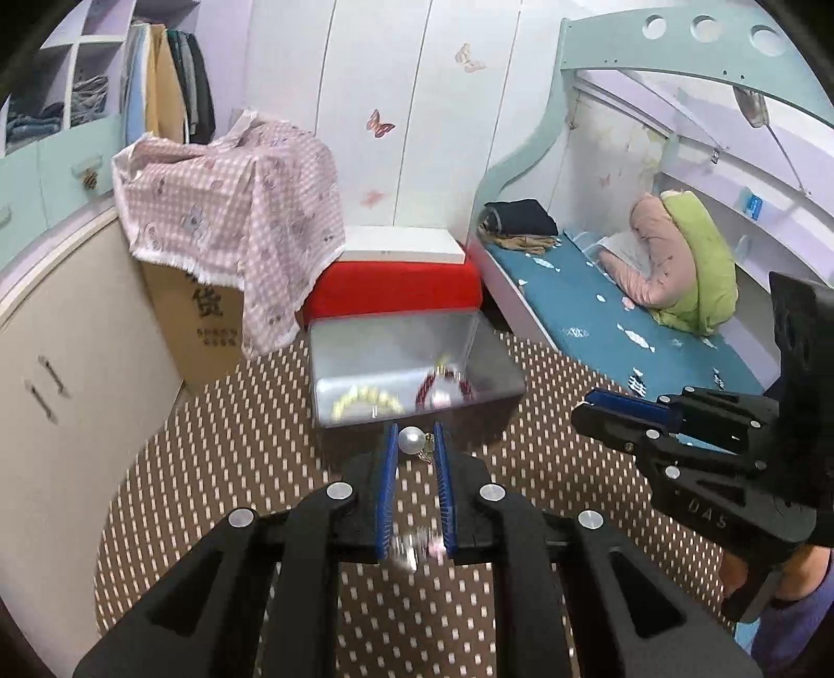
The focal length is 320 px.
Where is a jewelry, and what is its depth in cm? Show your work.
Location: (371, 396)
Opposite edges: (334, 404), (398, 399)
Apparent size = sqrt((398 - 334)^2 + (404 - 399)^2) = 64 px
Actual size ≈ 5.4 cm
Distance from the camera = focal length * actual size / apparent size = 320 * 5.4 / 64 = 27.0 cm
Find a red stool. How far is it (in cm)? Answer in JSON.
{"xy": [352, 288], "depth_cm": 127.2}
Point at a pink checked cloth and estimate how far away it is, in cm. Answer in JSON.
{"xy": [244, 210], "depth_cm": 61.4}
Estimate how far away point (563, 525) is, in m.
0.07
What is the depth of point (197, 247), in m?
0.63
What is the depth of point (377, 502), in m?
0.08
